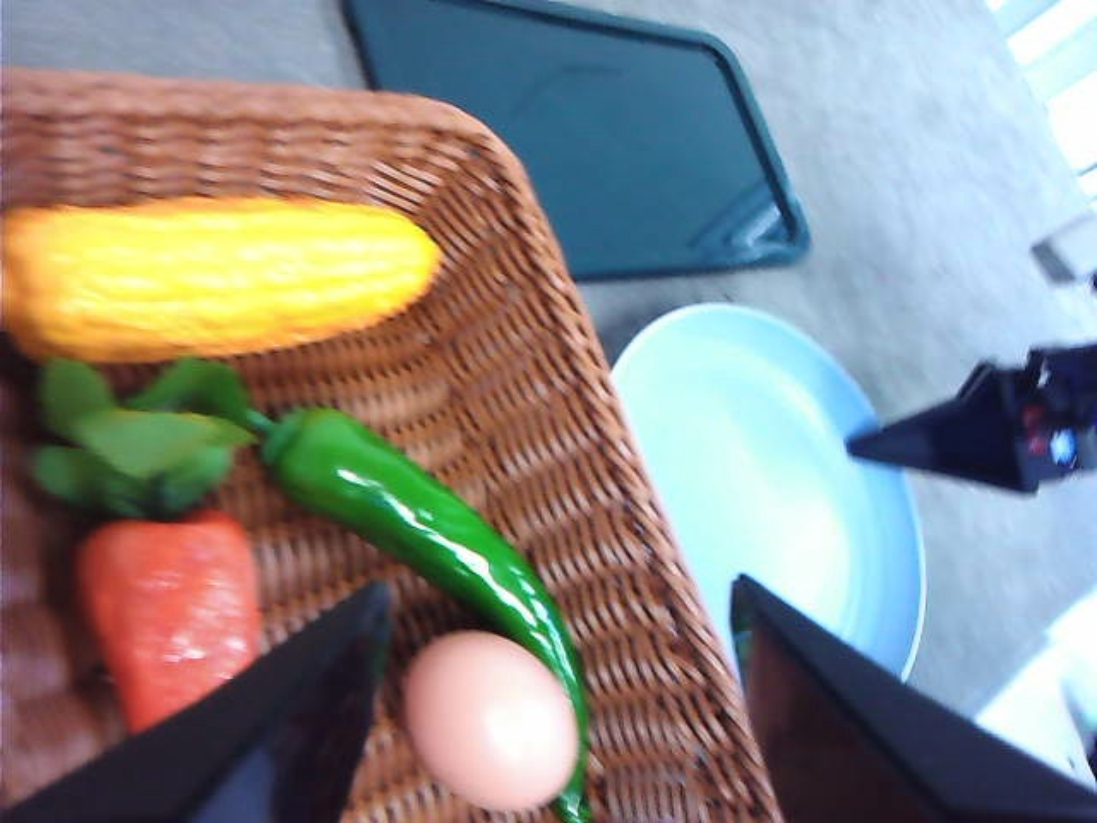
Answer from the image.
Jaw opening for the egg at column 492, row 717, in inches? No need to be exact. Around 2 inches
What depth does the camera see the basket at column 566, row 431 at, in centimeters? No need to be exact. Around 28 centimeters
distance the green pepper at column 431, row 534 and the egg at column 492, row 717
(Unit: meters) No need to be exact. Around 0.06 meters
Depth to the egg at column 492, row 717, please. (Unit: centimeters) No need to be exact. Around 22 centimeters
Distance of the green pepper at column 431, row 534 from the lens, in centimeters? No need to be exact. Around 24 centimeters
